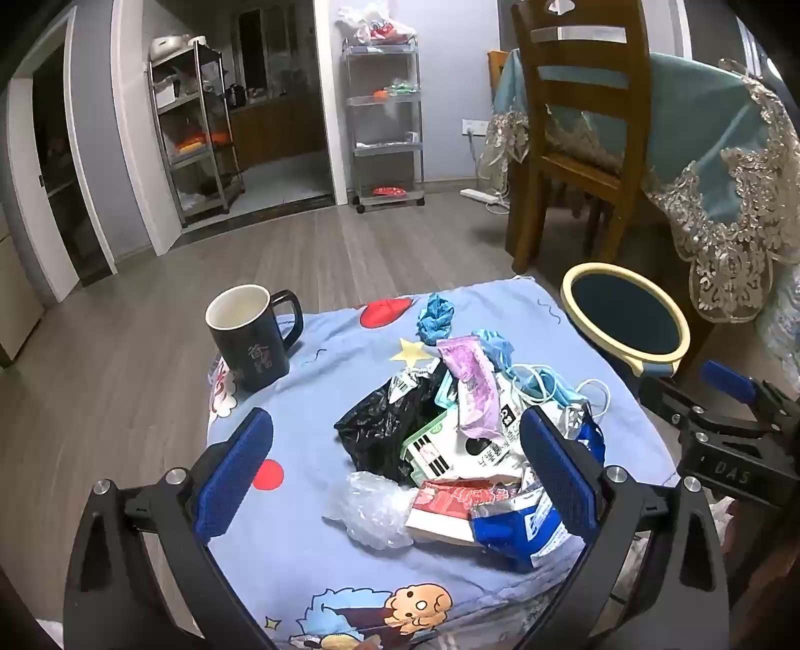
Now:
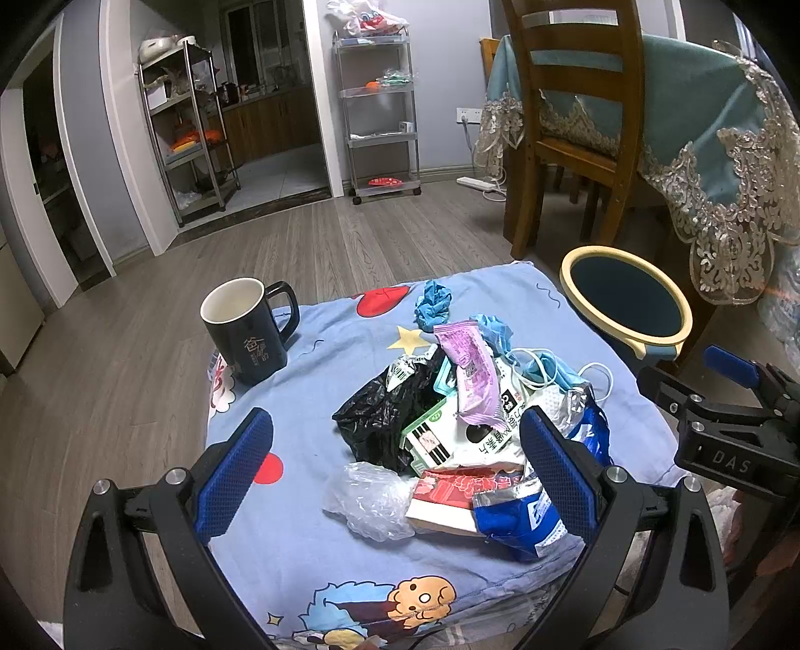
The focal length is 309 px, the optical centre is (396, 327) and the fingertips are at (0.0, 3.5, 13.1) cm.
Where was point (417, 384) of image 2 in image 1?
[419, 397]
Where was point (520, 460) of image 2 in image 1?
[517, 473]
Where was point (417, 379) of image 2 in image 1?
[419, 392]
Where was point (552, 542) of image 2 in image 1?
[548, 552]
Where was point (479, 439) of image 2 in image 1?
[478, 452]
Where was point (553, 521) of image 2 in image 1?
[550, 531]
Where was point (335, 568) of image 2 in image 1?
[333, 574]
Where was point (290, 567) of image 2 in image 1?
[289, 573]
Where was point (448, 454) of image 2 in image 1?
[447, 466]
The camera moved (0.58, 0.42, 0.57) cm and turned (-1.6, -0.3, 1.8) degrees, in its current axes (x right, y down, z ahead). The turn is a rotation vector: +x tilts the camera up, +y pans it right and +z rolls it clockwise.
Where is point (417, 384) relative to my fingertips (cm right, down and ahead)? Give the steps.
Match in image 1: (419, 397)
Lens distortion: small
Without the rotation = (419, 397) rotated by (1.6, 0.3, -1.8) degrees = (423, 387)
Shift in x = 423 - 417 = 6 px, too small to triangulate
Depth ≈ 26.8 cm
Right of the camera = (x - centre x) × depth / focal length = (417 - 396) × 26.8 / 309 = 1.8 cm
Down from the camera = (y - centre y) × depth / focal length = (384 - 327) × 26.8 / 309 = 4.9 cm
From the fingertips = (right, down, depth) - fingertips = (1.8, 4.9, 26.8) - (0.0, 3.5, 13.1) = (1.8, 1.4, 13.7) cm
Between the fingers? no
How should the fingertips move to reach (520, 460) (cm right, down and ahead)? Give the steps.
Match in image 1: (517, 473)
Lens distortion: too large to triangulate
Depth ≈ 22.3 cm
Right of the camera ≈ 10.2 cm
Down from the camera ≈ 11.0 cm
From the fingertips = (right, down, depth) - fingertips = (10.2, 11.0, 22.3) - (0.0, 3.5, 13.1) = (10.2, 7.5, 9.2) cm
Between the fingers? no
